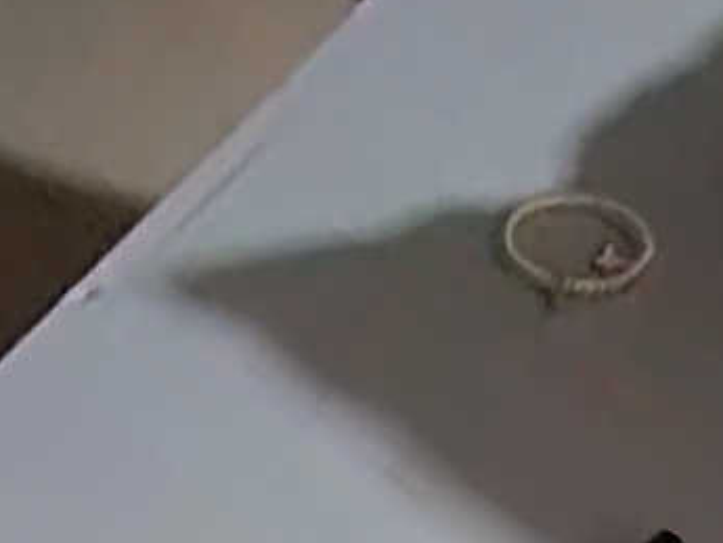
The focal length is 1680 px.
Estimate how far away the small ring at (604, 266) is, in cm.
54.0
